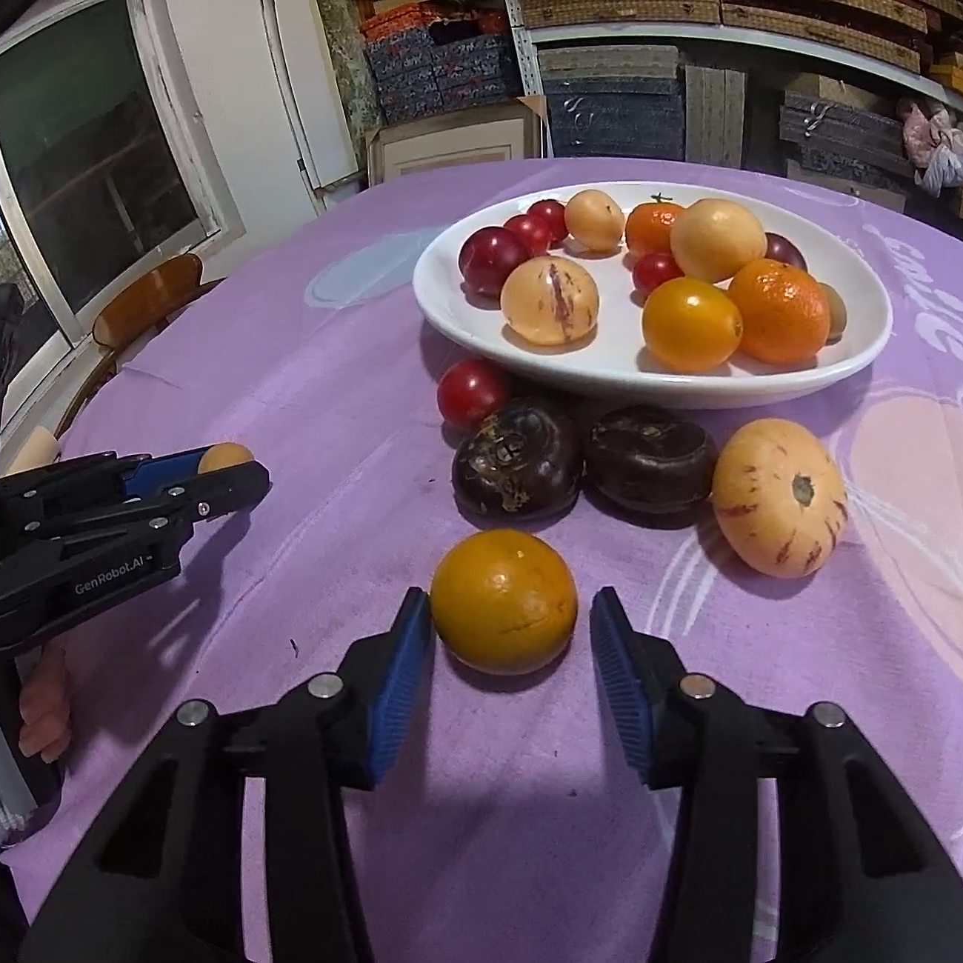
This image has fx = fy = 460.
For a 1.8 cm opening, is the orange fruit near (504, 601) narrow enough? (Y/N)
Answer:
N
Figure out whether the striped yellow fruit near (778, 496) or the red plum is nearer the camera.
Answer:
the striped yellow fruit
Depth estimate for the orange fruit near (504, 601), please. Give it in cm.
Answer:
about 10.4 cm
What's the distance to the white oval plate from the camera position in cm?
Answer:
about 13.5 cm
